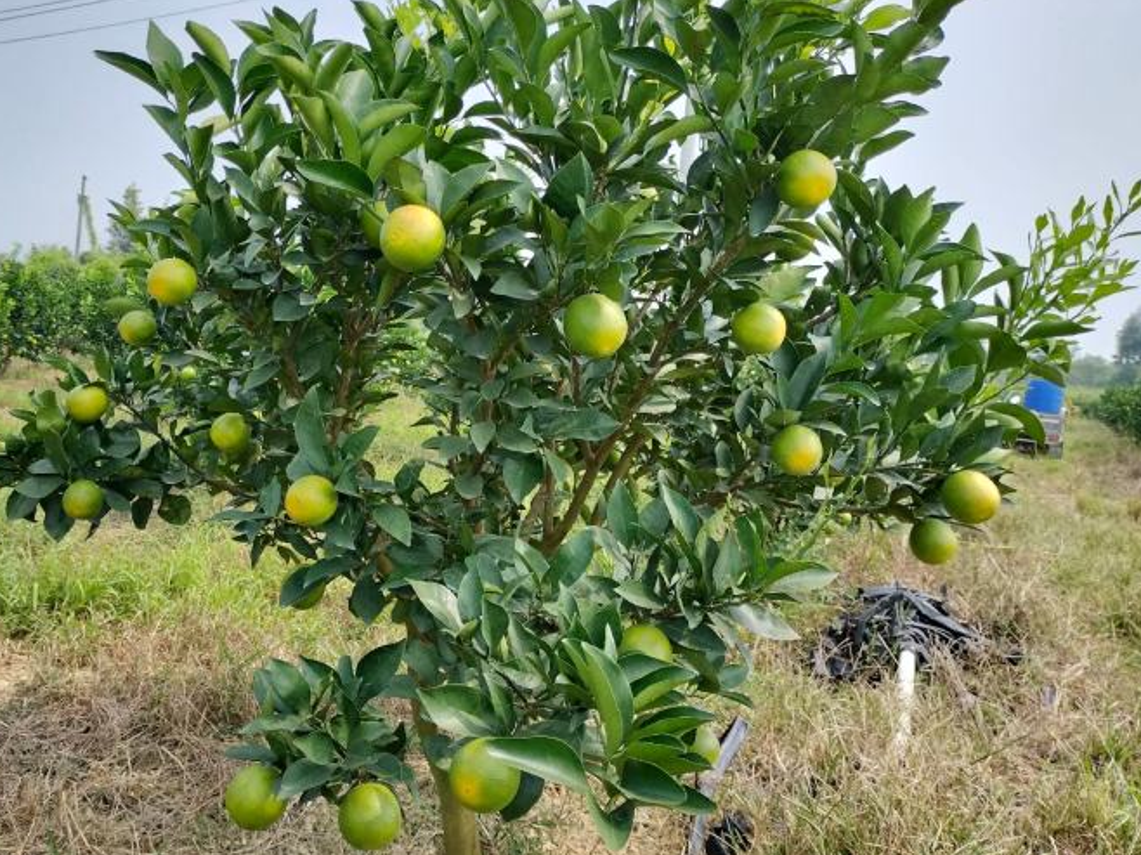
Looking at the green leaf at (543,760), how wide is it?
A: 4.1 cm
B: 8.0 cm
C: 15.8 cm
D: 2.1 cm
A

How long is the green leaf at (543,760) in reality?
A: 5.6 cm
B: 21.8 cm
C: 11.0 cm
C

Need depth of the green leaf at (543,760) from the camera.
A: 72.8 cm
B: 144.4 cm
C: 102.6 cm
C

